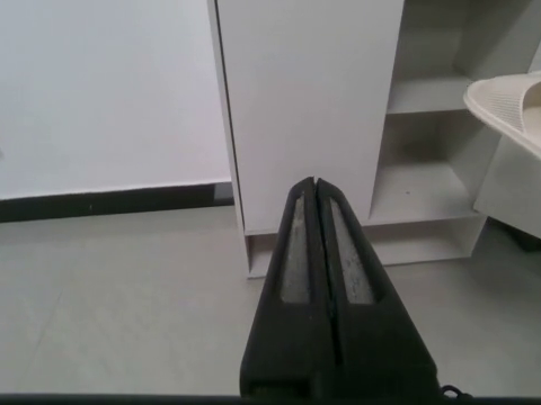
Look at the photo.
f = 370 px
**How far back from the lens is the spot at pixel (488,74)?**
Around 595 millimeters

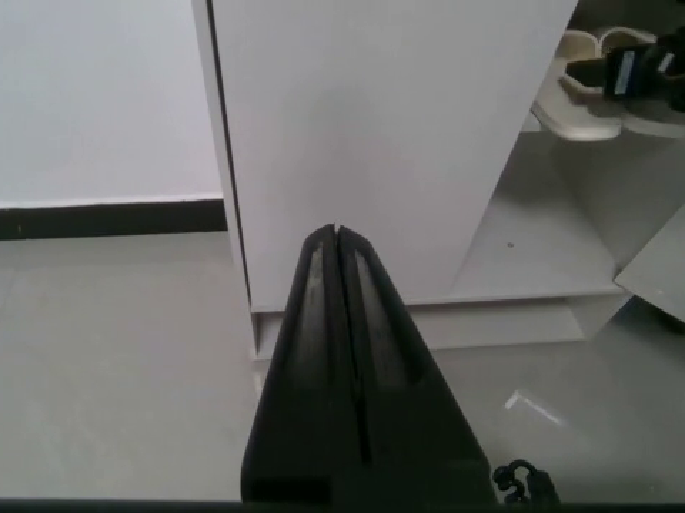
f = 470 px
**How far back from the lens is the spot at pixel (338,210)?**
Around 390 millimeters

